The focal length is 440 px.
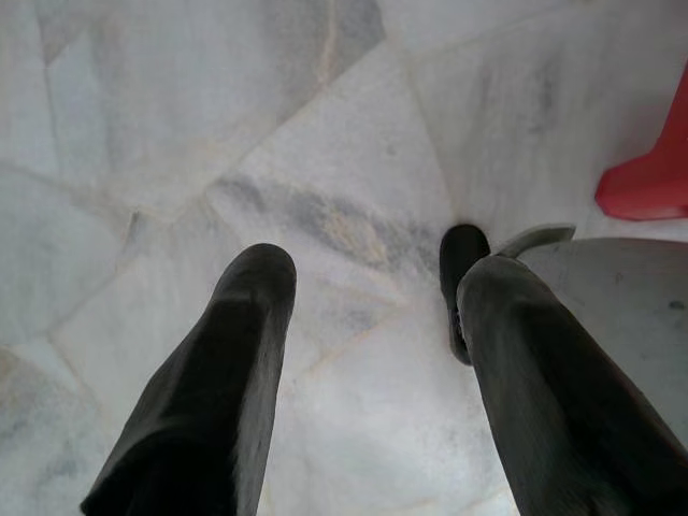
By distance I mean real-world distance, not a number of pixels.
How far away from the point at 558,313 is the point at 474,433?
2.035 feet

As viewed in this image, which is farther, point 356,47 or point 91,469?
point 91,469

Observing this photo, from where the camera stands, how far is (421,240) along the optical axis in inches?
24.00

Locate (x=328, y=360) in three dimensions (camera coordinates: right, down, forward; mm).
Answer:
(-28, 155, 647)

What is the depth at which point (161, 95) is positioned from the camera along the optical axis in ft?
2.16

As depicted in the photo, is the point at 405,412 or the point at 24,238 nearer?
the point at 405,412

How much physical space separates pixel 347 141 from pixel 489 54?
222 millimetres

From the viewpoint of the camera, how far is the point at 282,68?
620 millimetres

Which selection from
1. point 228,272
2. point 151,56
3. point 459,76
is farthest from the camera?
point 151,56

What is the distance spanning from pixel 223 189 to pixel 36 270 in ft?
1.21

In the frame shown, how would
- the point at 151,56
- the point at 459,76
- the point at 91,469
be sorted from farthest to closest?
the point at 91,469, the point at 151,56, the point at 459,76

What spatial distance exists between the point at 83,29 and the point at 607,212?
2.703 ft

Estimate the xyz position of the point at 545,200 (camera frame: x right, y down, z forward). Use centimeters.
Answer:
(26.7, -7.6, 58.0)

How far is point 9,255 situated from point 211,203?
0.39m

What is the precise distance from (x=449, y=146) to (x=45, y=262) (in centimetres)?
67.8

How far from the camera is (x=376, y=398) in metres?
0.64

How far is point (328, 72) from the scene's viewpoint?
1.999ft

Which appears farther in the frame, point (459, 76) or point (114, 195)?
point (114, 195)

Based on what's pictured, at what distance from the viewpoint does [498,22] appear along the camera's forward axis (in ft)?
1.87

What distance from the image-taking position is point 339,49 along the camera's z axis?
1.983 feet

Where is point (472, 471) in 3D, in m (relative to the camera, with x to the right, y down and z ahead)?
(0.183, 0.314, 0.628)

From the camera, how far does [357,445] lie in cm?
65.3

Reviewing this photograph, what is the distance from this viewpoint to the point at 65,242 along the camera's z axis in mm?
709
